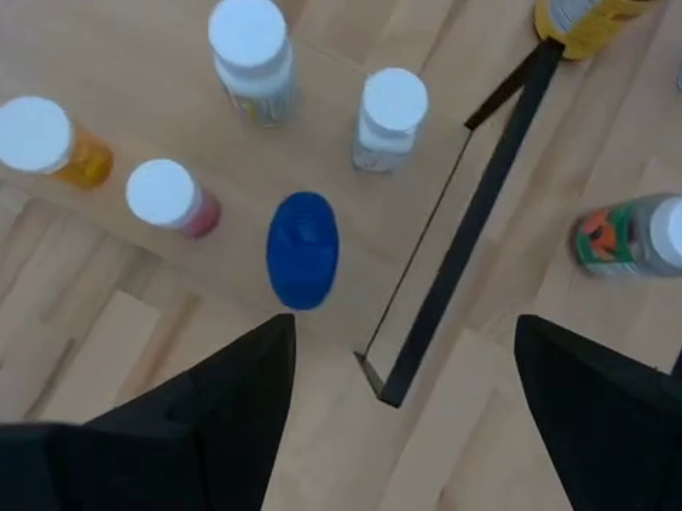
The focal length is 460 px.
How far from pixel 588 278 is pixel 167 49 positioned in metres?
0.40

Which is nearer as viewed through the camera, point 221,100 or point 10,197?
point 221,100

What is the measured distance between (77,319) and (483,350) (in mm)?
340

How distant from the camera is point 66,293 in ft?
1.26

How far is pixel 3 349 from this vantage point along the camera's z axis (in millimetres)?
380

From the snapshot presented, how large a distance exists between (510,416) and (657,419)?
371 mm

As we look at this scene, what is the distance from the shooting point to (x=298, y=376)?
389 mm

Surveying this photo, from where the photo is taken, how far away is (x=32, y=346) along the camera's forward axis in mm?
382

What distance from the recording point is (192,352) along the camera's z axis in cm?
38.7

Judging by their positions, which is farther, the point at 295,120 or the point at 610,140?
the point at 610,140

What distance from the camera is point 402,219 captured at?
0.35 meters

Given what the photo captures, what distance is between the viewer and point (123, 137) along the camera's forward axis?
1.147 ft

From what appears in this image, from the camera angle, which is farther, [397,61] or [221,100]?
[397,61]

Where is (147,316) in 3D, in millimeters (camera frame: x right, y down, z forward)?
(-158, 50, 387)

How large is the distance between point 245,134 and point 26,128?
0.14 metres

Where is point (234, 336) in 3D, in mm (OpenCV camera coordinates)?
(-88, 68, 389)

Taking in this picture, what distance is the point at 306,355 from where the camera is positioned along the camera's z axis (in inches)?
15.38

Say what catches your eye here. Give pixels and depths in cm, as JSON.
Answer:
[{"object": "pinkish bottle", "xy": [163, 191], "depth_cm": 27.0}, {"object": "shelf", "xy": [140, 70], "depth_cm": 35.3}, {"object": "blue-lidded bottle", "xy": [302, 248], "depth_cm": 25.8}]
